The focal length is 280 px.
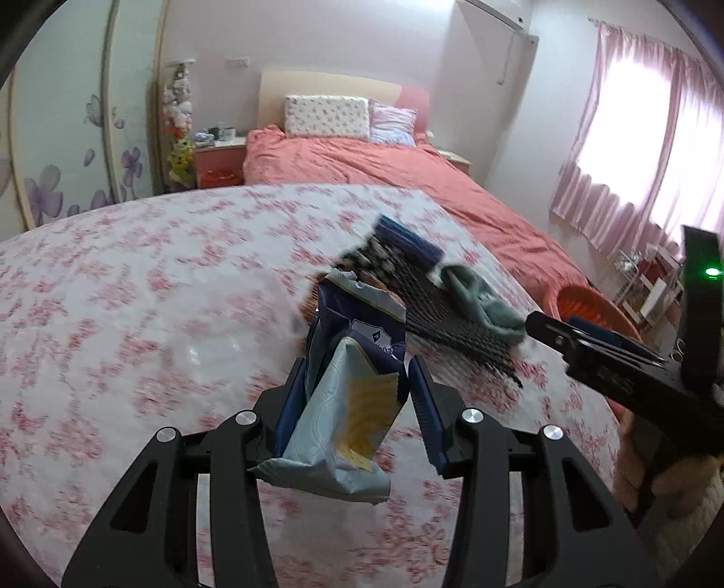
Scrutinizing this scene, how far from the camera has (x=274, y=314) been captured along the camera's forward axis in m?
0.229

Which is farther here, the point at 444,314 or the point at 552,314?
the point at 552,314

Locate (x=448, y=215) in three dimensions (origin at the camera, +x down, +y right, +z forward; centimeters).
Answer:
(-13.8, 15.1, 45.4)

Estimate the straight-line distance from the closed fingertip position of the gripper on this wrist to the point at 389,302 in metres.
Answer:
0.035

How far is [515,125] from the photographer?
241.0 cm

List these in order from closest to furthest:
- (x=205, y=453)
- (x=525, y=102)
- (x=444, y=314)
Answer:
(x=205, y=453)
(x=444, y=314)
(x=525, y=102)

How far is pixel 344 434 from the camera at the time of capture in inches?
3.42

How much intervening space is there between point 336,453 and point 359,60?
8.658 feet

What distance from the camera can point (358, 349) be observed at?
0.106m

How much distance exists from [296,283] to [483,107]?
10.587 ft

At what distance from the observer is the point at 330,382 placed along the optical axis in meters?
0.092

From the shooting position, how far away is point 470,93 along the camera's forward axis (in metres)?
2.182

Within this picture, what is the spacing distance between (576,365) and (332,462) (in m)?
0.133

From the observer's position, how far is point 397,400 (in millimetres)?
107

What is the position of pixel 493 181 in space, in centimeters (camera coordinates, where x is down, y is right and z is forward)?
(-140.1, 161.9, 293.3)

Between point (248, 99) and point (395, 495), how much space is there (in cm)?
251.4

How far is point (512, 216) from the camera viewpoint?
4.443 feet

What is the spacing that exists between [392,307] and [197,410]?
144 millimetres

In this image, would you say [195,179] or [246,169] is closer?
[246,169]

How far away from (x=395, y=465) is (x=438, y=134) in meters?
3.010

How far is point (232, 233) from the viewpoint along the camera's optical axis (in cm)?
30.8

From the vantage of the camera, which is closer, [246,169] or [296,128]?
[246,169]

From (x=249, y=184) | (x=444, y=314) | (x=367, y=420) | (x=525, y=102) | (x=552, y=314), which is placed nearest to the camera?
(x=367, y=420)

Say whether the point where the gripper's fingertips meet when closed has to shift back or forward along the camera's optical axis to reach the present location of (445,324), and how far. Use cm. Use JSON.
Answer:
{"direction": "forward", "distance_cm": 10.0}

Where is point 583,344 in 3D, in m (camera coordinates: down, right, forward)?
(0.026, 0.119, 0.113)

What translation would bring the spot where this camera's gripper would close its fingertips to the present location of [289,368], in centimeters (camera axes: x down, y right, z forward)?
(1.8, -5.1, 6.2)

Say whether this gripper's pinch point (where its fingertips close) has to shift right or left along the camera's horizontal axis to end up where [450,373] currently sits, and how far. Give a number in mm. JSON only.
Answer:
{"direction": "right", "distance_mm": 73}
